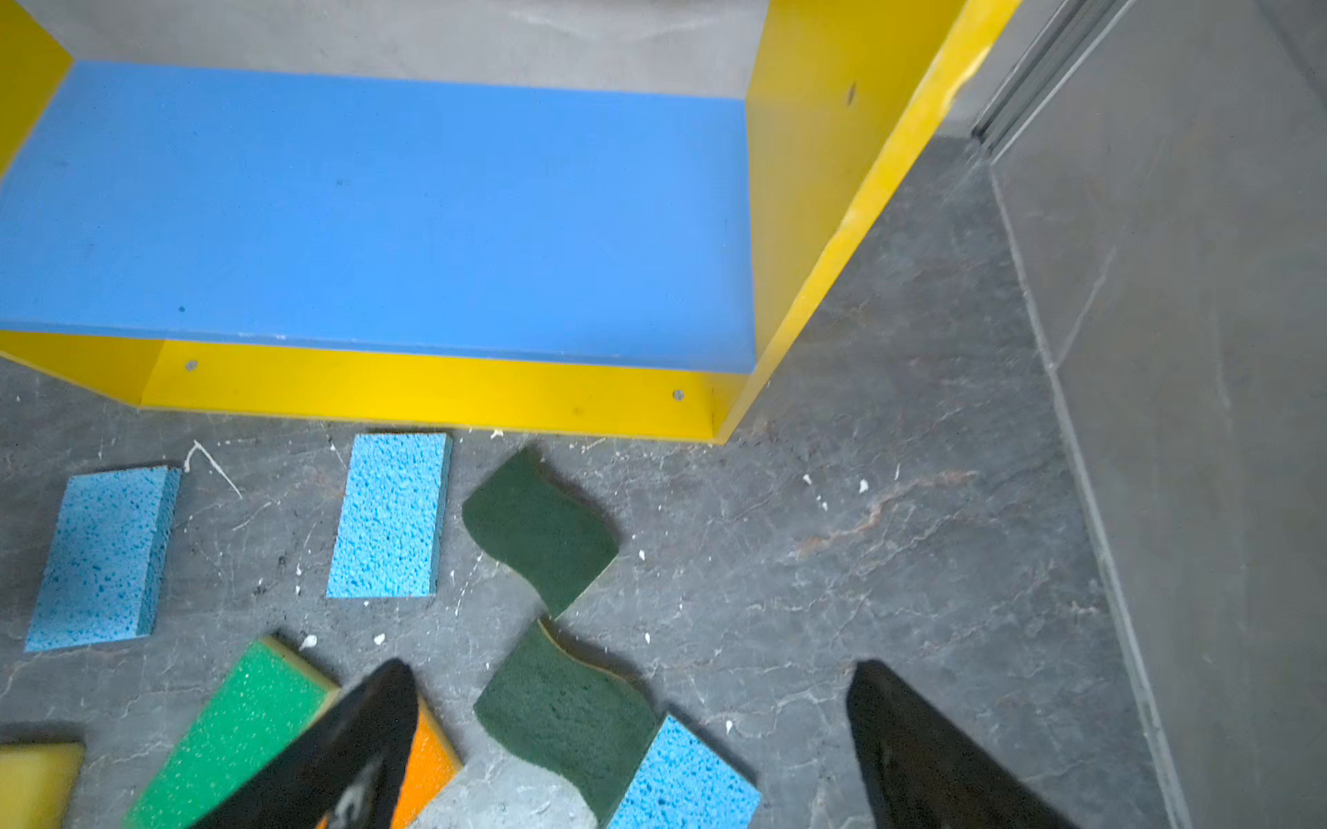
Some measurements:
Which appears later when sweeping across the photo from left to right, the green sponge seen at 569,718 or the light blue sponge seen at 117,508?
The green sponge
After trading the spots of the light blue sponge seen at 117,508 and the green sponge seen at 569,718, which way would the light blue sponge seen at 117,508 have moved in the picture, right or left?
Right
